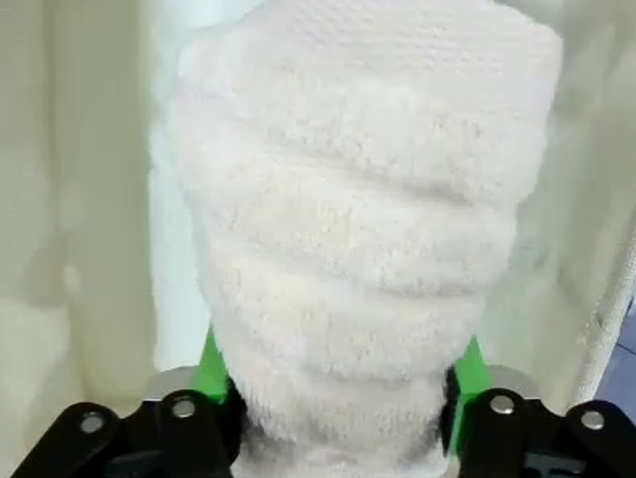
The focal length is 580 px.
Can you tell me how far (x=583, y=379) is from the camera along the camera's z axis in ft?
0.666

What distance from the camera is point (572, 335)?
217mm

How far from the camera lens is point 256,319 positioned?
4.26 inches

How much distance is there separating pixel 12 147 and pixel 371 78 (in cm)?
14.9

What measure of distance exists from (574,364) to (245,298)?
159 millimetres

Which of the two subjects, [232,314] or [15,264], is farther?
[15,264]

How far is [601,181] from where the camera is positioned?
0.192m

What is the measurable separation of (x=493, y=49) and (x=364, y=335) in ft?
0.184

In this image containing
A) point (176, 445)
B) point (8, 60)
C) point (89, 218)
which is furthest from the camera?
point (89, 218)

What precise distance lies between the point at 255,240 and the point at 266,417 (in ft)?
0.123

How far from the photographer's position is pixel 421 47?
92 mm

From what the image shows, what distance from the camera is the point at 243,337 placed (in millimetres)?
112

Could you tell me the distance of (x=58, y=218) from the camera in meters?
0.238

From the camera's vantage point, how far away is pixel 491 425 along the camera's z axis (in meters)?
0.099

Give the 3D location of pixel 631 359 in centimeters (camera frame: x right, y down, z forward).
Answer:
(93.0, 37.8, 155.0)

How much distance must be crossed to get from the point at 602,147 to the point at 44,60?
20.9 cm

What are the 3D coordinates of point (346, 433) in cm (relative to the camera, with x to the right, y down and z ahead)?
(0.6, 4.0, 11.5)

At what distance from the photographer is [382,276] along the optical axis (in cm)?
10.1

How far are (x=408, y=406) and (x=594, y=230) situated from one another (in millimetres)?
124

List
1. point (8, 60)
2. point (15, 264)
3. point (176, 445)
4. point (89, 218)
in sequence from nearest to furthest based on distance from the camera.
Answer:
point (176, 445) → point (8, 60) → point (15, 264) → point (89, 218)

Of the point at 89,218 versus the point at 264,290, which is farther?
the point at 89,218

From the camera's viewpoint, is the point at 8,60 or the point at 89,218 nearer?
the point at 8,60

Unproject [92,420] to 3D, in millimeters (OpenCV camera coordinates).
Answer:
(-42, 34, 100)
